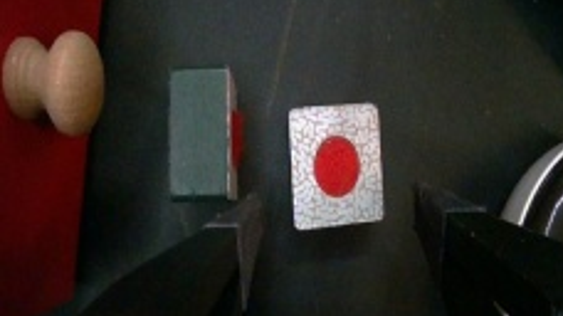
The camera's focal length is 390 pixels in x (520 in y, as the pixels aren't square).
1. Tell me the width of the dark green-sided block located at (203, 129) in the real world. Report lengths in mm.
Roughly 22 mm
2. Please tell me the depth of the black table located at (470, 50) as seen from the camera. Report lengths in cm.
Roughly 19.0 cm
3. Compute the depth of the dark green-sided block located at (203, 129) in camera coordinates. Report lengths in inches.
Roughly 5.6 in
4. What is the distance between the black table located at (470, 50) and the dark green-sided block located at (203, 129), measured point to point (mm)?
Roughly 130 mm
